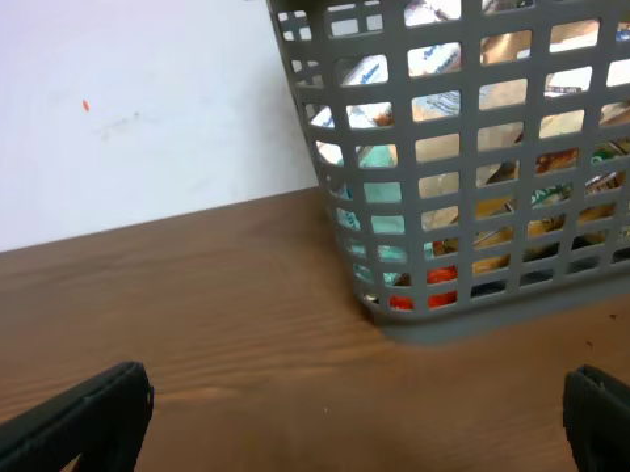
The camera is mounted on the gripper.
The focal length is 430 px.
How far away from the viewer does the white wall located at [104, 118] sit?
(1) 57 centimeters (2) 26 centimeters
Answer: (1) 57 centimeters
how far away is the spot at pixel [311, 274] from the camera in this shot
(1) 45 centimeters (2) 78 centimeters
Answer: (1) 45 centimeters
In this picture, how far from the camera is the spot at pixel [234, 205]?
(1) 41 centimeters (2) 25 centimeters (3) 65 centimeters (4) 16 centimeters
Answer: (3) 65 centimeters
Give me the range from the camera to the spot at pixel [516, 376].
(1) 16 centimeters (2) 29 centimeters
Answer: (2) 29 centimeters
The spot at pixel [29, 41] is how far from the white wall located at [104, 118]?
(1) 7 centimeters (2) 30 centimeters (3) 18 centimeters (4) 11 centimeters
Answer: (4) 11 centimeters
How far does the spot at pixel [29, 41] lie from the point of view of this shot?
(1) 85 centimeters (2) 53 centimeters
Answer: (2) 53 centimeters
